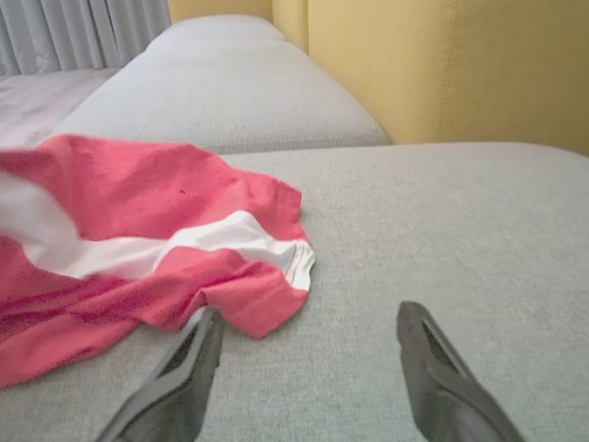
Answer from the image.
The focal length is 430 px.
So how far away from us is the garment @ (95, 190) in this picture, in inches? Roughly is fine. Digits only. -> 10
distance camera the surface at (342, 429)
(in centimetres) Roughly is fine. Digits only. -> 17
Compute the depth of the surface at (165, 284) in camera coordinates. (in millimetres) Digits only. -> 213
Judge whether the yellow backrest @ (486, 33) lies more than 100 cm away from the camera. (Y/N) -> N
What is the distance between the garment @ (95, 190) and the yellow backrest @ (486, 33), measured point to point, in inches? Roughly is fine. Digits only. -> 21
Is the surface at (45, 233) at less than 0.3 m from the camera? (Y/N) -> Y
